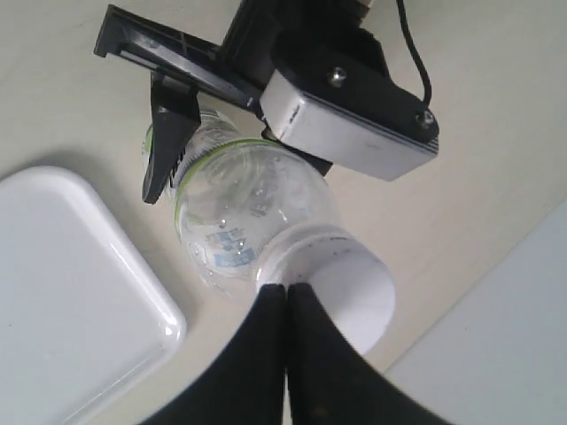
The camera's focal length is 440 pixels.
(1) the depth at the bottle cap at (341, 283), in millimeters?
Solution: About 116 millimeters.
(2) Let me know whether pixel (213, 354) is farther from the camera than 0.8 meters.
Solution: No.
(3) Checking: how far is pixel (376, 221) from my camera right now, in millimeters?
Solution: About 450 millimeters.
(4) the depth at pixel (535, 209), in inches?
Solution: About 23.8 inches.
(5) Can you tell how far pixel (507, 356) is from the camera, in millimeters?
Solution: About 556 millimeters.
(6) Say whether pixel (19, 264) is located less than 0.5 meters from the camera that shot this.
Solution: Yes.
